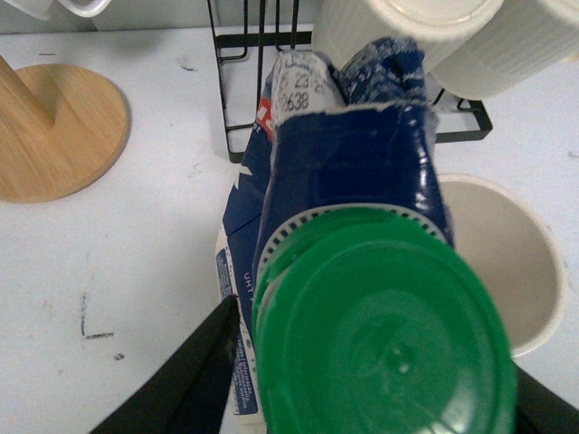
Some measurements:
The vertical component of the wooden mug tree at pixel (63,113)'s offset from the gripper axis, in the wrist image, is 4 millimeters up.
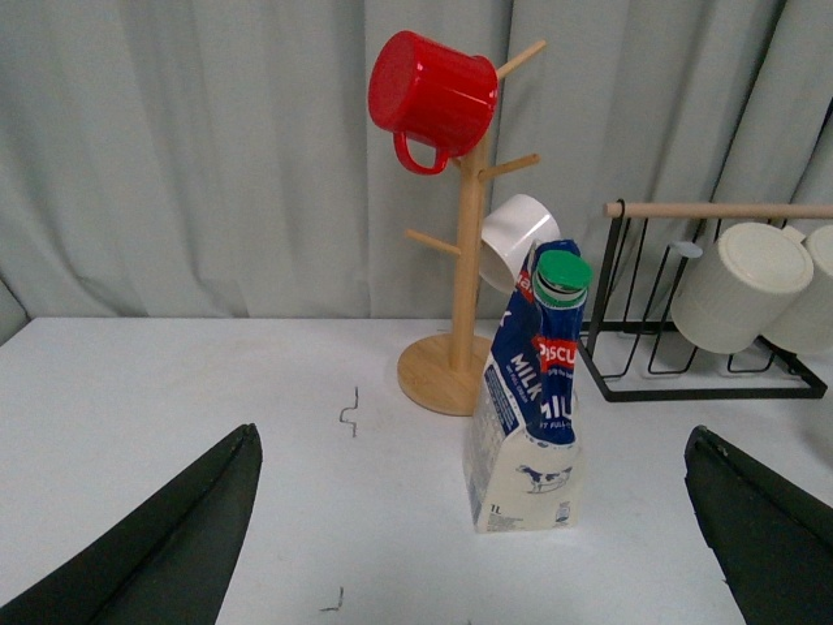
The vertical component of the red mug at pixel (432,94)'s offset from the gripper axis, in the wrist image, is 27 millimeters up.
